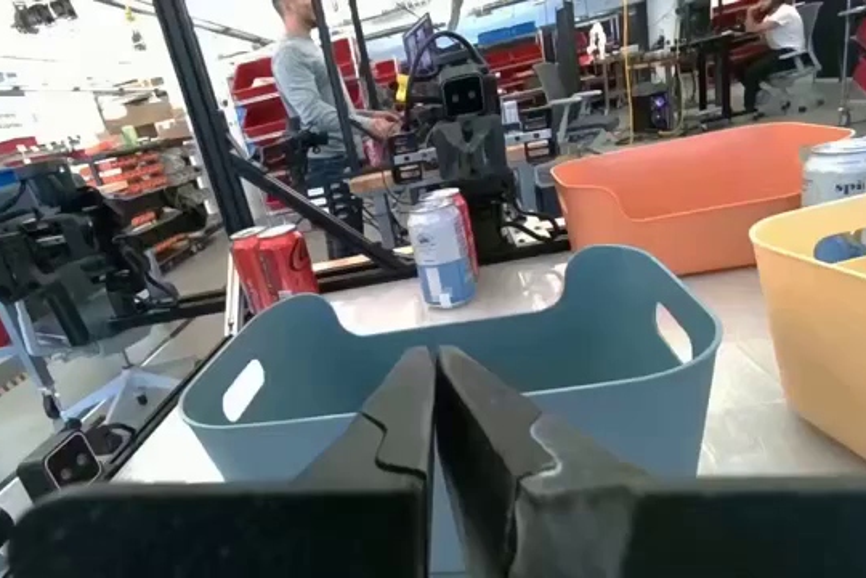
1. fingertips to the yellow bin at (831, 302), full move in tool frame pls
right: 215 mm, then down: 42 mm, then forward: 146 mm
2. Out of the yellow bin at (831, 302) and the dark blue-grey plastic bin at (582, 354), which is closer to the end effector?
the yellow bin
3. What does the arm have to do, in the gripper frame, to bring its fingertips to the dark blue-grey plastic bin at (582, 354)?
right: 138 mm, then down: 128 mm, then forward: 255 mm
